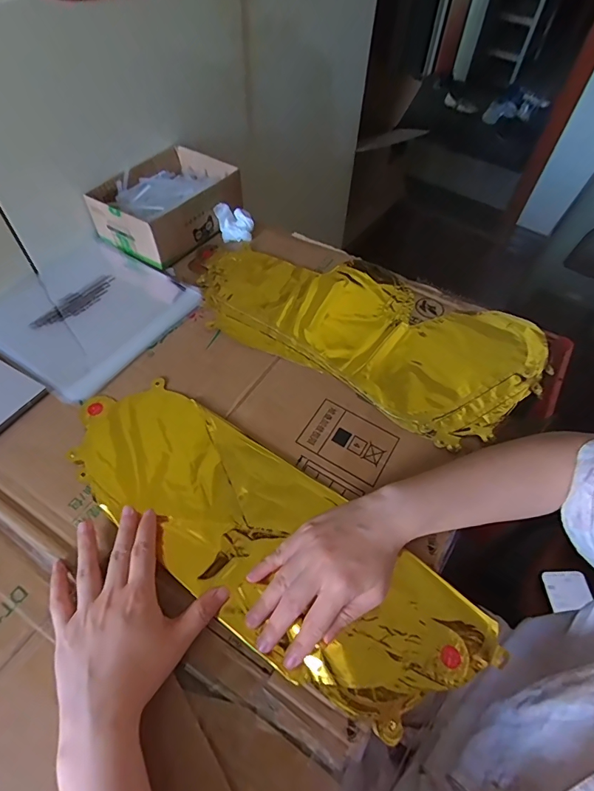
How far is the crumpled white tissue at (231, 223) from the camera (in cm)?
61.3
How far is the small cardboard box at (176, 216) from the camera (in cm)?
62.0
